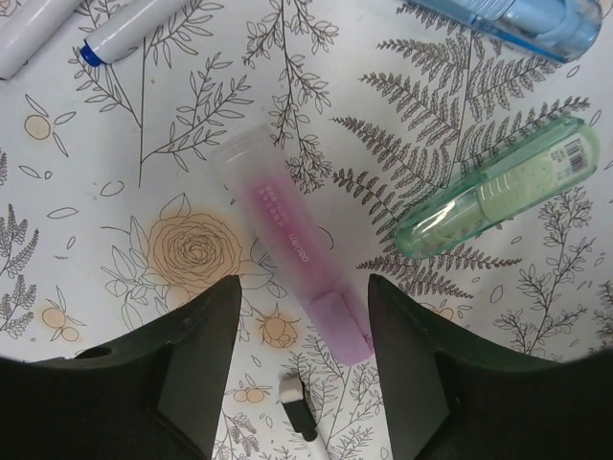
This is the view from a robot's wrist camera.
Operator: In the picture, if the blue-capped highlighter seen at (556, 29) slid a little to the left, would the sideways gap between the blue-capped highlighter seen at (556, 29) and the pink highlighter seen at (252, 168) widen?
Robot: No
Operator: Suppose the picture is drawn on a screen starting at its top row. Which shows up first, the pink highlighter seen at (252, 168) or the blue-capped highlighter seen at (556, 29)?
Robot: The blue-capped highlighter
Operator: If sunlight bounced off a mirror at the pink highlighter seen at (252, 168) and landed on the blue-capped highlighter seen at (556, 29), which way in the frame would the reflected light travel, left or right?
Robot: Right
